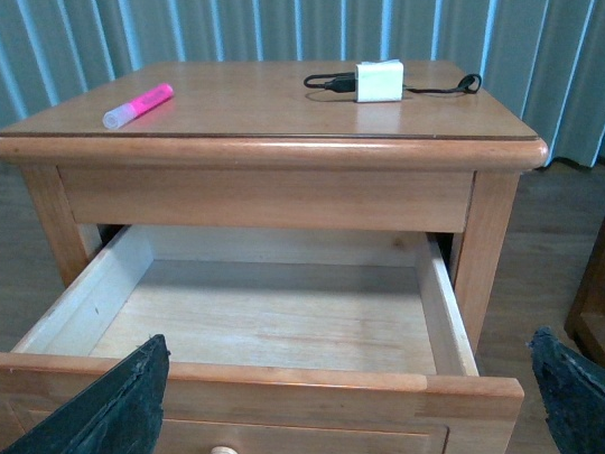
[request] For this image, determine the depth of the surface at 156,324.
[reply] 458 mm
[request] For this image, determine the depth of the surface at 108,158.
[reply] 392 mm
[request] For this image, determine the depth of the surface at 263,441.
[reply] 286 mm
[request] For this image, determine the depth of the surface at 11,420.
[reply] 304 mm
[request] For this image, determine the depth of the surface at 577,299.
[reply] 854 mm
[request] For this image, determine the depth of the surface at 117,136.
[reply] 392 mm
